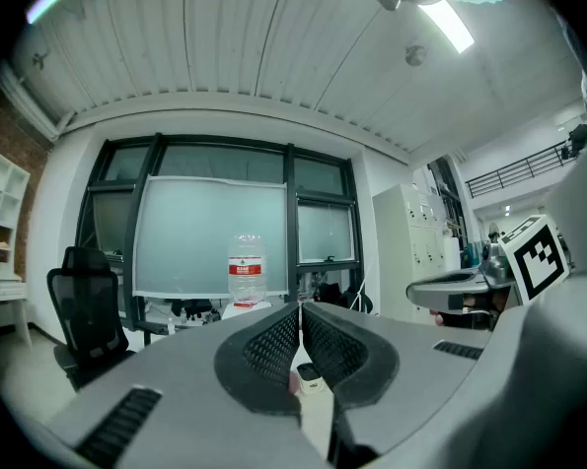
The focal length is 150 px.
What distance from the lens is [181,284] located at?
1178 millimetres

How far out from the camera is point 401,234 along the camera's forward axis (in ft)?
4.098

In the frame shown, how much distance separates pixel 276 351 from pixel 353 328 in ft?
0.153

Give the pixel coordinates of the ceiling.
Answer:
[275,58]

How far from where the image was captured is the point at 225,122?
1.254 metres

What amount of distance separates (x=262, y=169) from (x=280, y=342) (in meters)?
1.804

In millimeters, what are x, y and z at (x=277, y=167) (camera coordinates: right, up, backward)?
(-194, 821, -1711)

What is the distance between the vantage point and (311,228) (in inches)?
65.31

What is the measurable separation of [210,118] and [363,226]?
2.079 meters

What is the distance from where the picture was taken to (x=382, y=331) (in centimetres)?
6.2

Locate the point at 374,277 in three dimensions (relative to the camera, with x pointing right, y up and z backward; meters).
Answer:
(0.883, -0.474, -1.482)

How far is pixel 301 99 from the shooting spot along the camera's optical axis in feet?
4.160

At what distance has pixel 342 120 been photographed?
1.554 metres

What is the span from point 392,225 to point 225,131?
6.721 feet

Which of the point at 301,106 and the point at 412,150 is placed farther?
the point at 412,150

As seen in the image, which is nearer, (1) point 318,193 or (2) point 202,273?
(2) point 202,273

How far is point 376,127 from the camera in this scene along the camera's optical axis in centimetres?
159.4

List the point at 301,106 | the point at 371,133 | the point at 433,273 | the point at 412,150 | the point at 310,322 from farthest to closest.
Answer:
the point at 412,150 > the point at 371,133 > the point at 301,106 > the point at 433,273 > the point at 310,322
